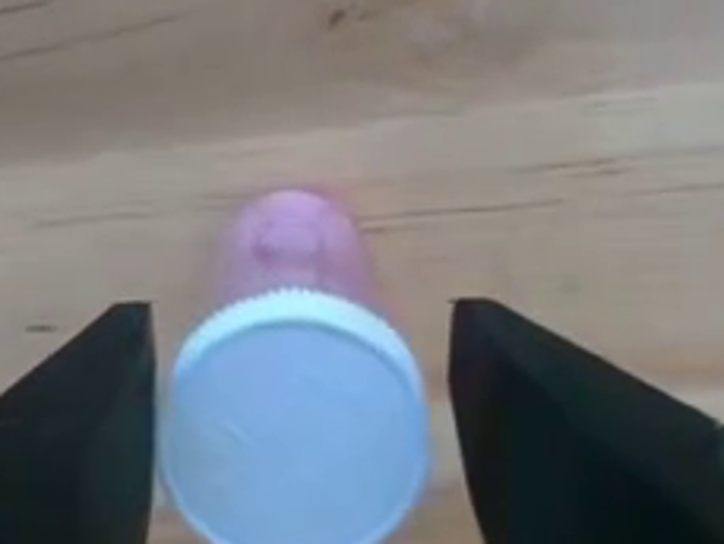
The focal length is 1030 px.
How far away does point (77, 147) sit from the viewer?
0.511ft

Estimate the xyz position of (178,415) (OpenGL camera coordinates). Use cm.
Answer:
(-1.7, -1.3, -9.3)

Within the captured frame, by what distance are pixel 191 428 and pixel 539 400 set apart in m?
0.030

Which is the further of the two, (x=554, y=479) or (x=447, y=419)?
(x=447, y=419)

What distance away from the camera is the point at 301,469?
9.4 centimetres

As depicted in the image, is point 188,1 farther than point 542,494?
Yes

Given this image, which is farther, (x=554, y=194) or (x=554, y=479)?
(x=554, y=194)

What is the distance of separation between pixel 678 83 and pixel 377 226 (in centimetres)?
4.9

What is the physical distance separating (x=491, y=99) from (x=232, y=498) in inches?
3.25

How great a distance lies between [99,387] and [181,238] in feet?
0.261

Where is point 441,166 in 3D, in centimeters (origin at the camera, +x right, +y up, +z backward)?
(1.2, 1.6, -15.8)

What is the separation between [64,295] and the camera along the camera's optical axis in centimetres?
16.2

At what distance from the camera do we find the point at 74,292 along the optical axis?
0.162 m

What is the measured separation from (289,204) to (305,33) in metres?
0.026

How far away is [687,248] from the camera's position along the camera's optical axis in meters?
0.162

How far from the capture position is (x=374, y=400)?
0.308ft

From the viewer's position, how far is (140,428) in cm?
8.9

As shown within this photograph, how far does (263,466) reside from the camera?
9.3 centimetres

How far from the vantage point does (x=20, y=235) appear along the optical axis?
159 mm

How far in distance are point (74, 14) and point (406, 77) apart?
0.052 meters

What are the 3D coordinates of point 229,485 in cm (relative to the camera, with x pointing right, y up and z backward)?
(-1.2, -1.9, -9.4)
